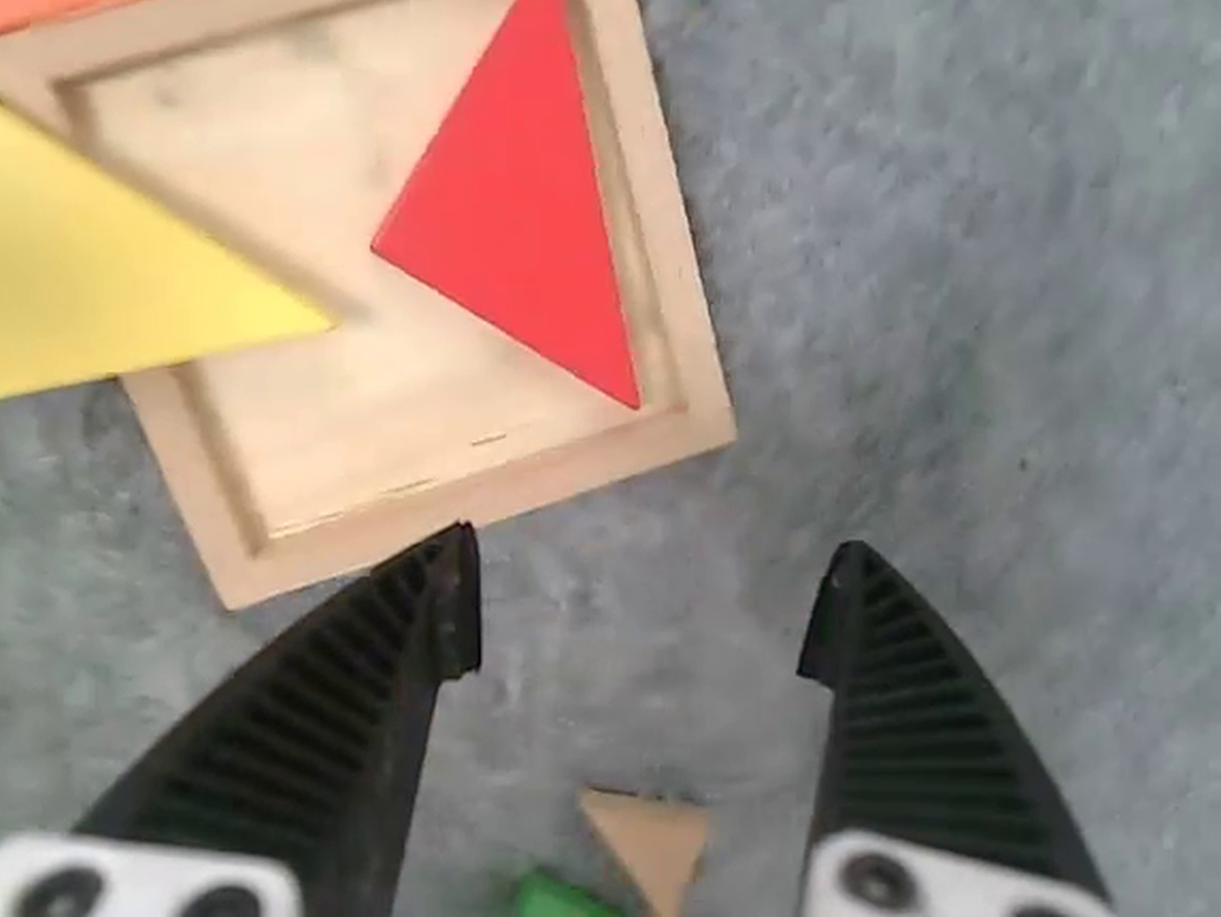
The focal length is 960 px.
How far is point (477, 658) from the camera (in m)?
0.120
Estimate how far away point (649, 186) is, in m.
0.214
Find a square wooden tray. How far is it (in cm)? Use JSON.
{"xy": [645, 173], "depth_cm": 21.3}
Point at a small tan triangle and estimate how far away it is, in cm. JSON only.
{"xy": [641, 841], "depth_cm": 24.8}
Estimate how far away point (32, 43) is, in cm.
18.6
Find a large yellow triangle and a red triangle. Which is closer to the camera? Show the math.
Large yellow triangle: at (52, 247), depth ≈ 18.1 cm
Red triangle: at (520, 215), depth ≈ 20.7 cm
Comparison: 18.1 < 20.7
Closer: large yellow triangle
